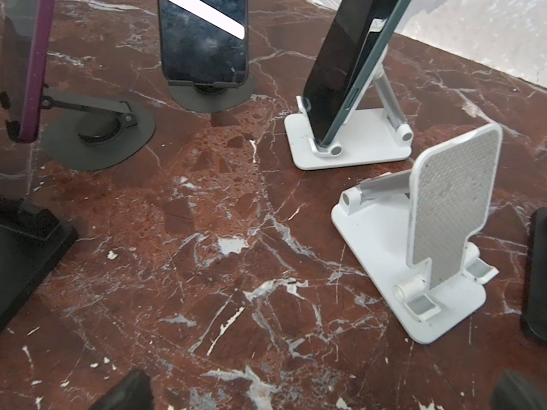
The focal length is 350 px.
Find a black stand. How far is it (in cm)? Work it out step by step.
Pixel: (102, 132)
Edges: (48, 126), (146, 142)
Span in the image = sqrt((146 - 48)^2 + (142 - 126)^2) = 99 px
Physical span: about 8.3 cm
Depth = focal length * physical span / span in the image = 350 * 8.3 / 99 = 29.3 cm
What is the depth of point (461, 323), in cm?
23.3
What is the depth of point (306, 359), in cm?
20.8
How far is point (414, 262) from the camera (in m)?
0.195
